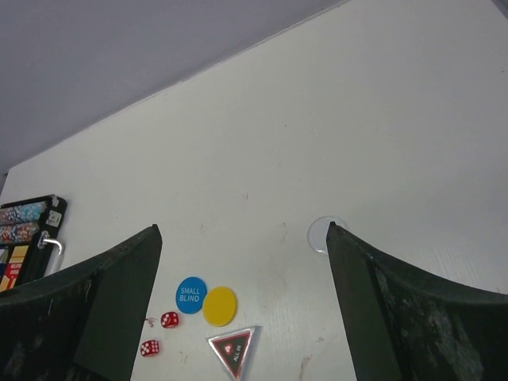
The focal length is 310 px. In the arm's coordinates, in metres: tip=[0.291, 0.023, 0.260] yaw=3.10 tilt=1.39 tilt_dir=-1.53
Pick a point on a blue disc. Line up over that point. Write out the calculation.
Blue disc: pixel (191, 293)
Spot straight below the gripper: (347, 306)
Offset right in the picture ≈ -0.208 m
Offset up in the picture ≈ 0.031 m
Picture right, in the arm's axes = (cos(yaw), sin(yaw)) = (cos(3.10), sin(3.10)) = (-0.999, 0.042)
Picture up, in the arm's axes = (-sin(yaw), cos(yaw)) = (-0.042, -0.999)
Move = offset right · picture right + offset up · picture up = -0.208 · (-0.999, 0.042) + 0.031 · (-0.042, -0.999) = (0.206, -0.040) m
Goal = tip + move = (0.291, 0.023) + (0.206, -0.040) = (0.497, -0.017) m
Distance to move = √(0.206² + (-0.040)²) = 0.210 m
Lined up already (within 0.02 m)? 0.210 ≥ 0.02, so no
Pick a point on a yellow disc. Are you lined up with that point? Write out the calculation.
Yellow disc: pixel (219, 305)
Spot straight below the gripper: (347, 306)
Offset right in the picture ≈ -0.163 m
Offset up in the picture ≈ 0.013 m
Picture right, in the arm's axes = (cos(yaw), sin(yaw)) = (cos(3.10), sin(3.10)) = (-0.999, 0.042)
Picture up, in the arm's axes = (-sin(yaw), cos(yaw)) = (-0.042, -0.999)
Move = offset right · picture right + offset up · picture up = -0.163 · (-0.999, 0.042) + 0.013 · (-0.042, -0.999) = (0.162, -0.020) m
Goal = tip + move = (0.291, 0.023) + (0.162, -0.020) = (0.453, 0.003) m
Distance to move = √(0.162² + (-0.020)²) = 0.163 m
Lined up (within 0.02 m)? 0.163 ≥ 0.02, so no
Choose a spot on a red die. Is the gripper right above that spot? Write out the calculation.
Red die: pixel (170, 319)
Spot straight below the gripper: (347, 306)
Offset right in the picture ≈ -0.238 m
Offset up in the picture ≈ -0.001 m
Picture right, in the arm's axes = (cos(yaw), sin(yaw)) = (cos(3.10), sin(3.10)) = (-0.999, 0.042)
Picture up, in the arm's axes = (-sin(yaw), cos(yaw)) = (-0.042, -0.999)
Move = offset right · picture right + offset up · picture up = -0.238 · (-0.999, 0.042) + (-0.001) · (-0.042, -0.999) = (0.238, -0.009) m
Goal = tip + move = (0.291, 0.023) + (0.238, -0.009) = (0.529, 0.014) m
Distance to move = √(0.238² + (-0.009)²) = 0.238 m
Lined up (within 0.02 m)? 0.238 ≥ 0.02, so no
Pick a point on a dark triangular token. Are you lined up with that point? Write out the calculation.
Dark triangular token: pixel (232, 347)
Spot straight below the gripper: (347, 306)
Offset right in the picture ≈ -0.141 m
Offset up in the picture ≈ -0.038 m
Picture right, in the arm's axes = (cos(yaw), sin(yaw)) = (cos(3.10), sin(3.10)) = (-0.999, 0.042)
Picture up, in the arm's axes = (-sin(yaw), cos(yaw)) = (-0.042, -0.999)
Move = offset right · picture right + offset up · picture up = -0.141 · (-0.999, 0.042) + (-0.038) · (-0.042, -0.999) = (0.142, 0.032) m
Goal = tip + move = (0.291, 0.023) + (0.142, 0.032) = (0.433, 0.055) m
Distance to move = √(0.142² + 0.032²) = 0.146 m
Lined up (within 0.02 m)? 0.146 ≥ 0.02, so no
